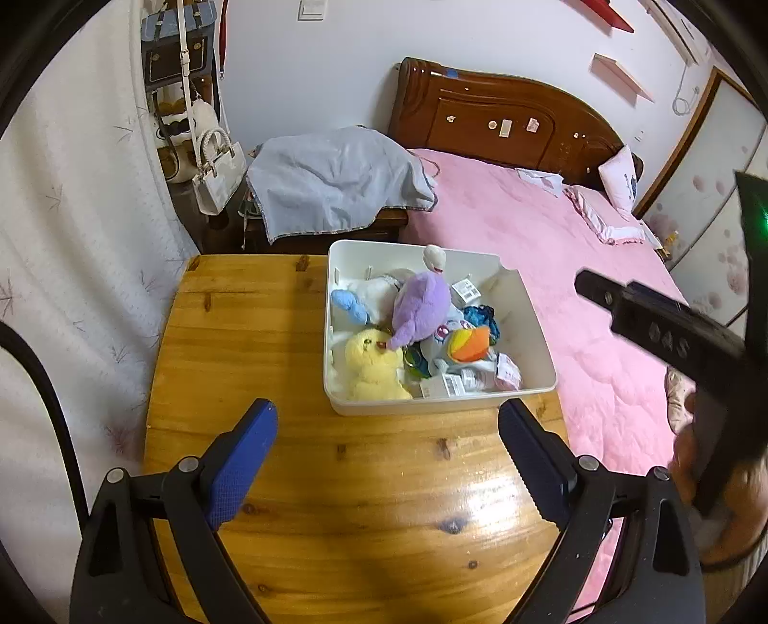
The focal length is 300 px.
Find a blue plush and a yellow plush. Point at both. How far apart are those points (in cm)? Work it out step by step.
Blue plush: pixel (345, 300), depth ≈ 36.2 cm
Yellow plush: pixel (372, 365), depth ≈ 33.7 cm
Difference in the image plane ≈ 8.3 cm
Depth difference = 36.2 - 33.7 = 2.5 cm
Distance = sqrt(difference in the image plane^2 + depth difference^2) = sqrt(8.3^2 + 2.5^2) = 8.7 cm
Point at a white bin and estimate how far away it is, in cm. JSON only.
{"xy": [502, 289], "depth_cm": 41.2}
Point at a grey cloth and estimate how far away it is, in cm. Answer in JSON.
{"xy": [326, 183], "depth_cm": 68.4}
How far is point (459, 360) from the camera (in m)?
0.354
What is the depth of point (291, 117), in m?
0.763
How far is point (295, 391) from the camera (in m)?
0.351
